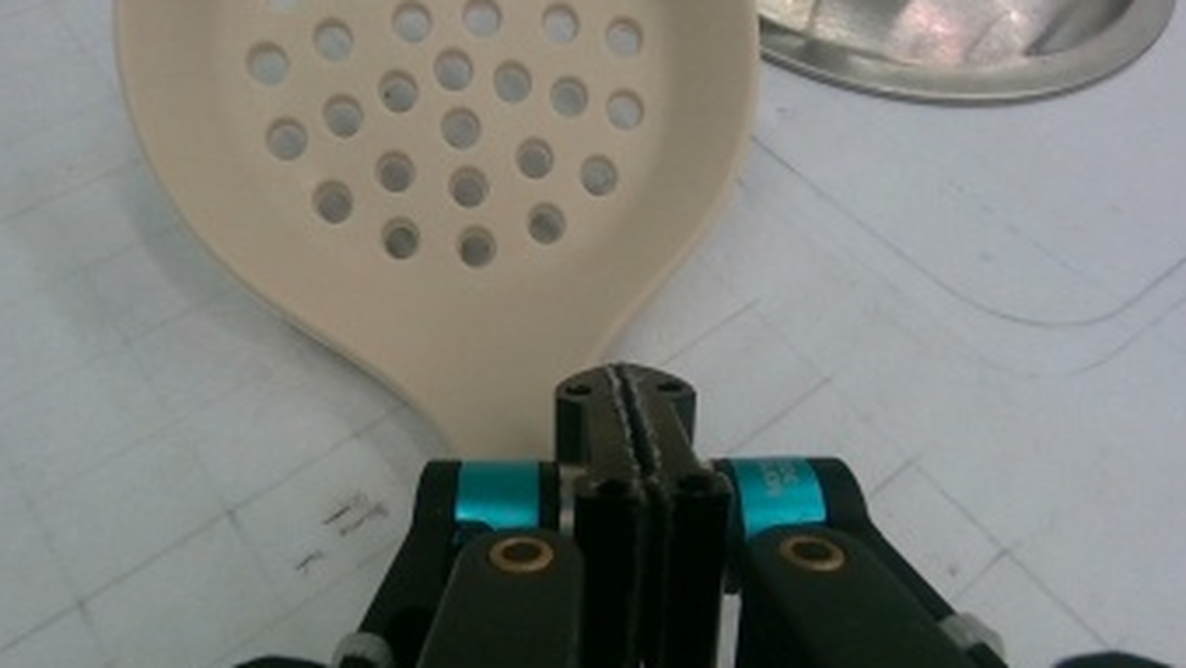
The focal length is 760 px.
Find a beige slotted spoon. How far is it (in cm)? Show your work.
Position in the image: (442, 152)
Edges: (190, 222), (708, 222)
Span in pixels = 708 − 190 = 518 px
Physical span ≈ 7.9 cm
Distance = focal length × physical span ÷ span in pixels = 760 × 7.9 ÷ 518 = 11.6 cm
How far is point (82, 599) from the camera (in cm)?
11.0
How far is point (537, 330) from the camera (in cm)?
11.4
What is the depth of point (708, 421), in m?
0.13
